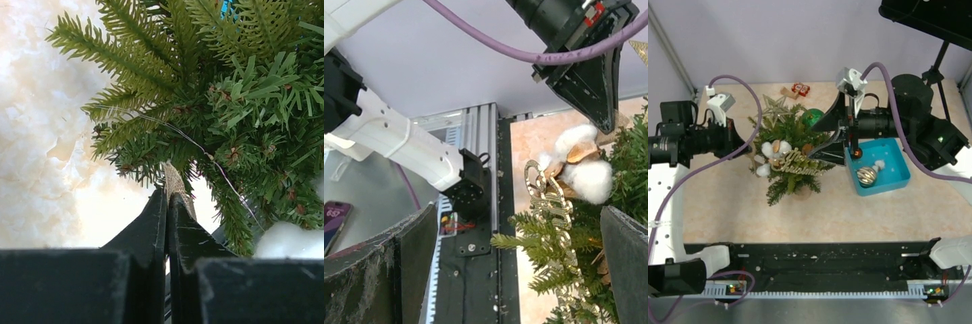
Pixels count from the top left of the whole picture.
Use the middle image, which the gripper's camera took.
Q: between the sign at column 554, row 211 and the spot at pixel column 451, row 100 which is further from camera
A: The spot at pixel column 451, row 100
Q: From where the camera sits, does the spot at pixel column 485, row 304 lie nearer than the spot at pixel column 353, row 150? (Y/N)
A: Y
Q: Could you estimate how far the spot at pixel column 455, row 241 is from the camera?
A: 25.1 in
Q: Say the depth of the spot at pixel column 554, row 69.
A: 12.4 in
